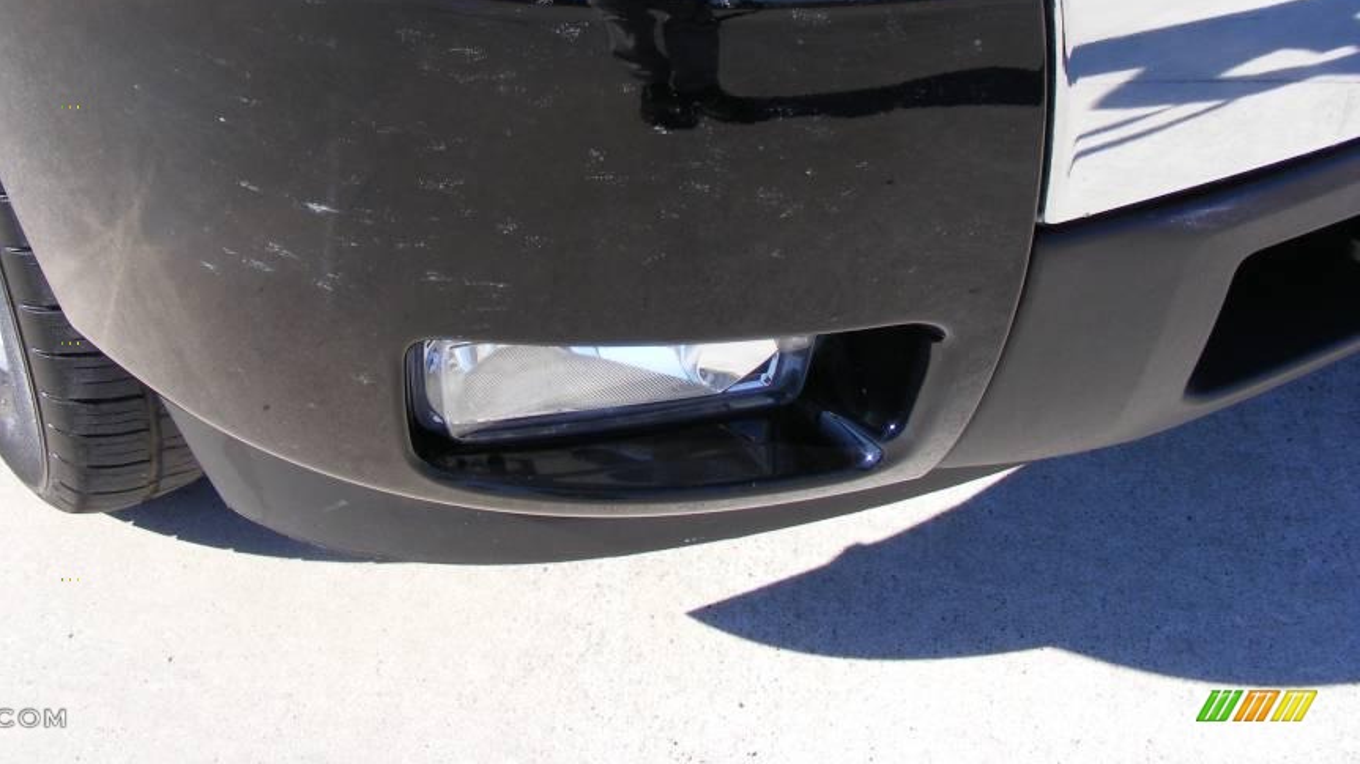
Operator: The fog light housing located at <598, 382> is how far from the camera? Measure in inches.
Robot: 40.2in
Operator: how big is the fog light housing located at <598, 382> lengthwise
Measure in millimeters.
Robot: 184mm
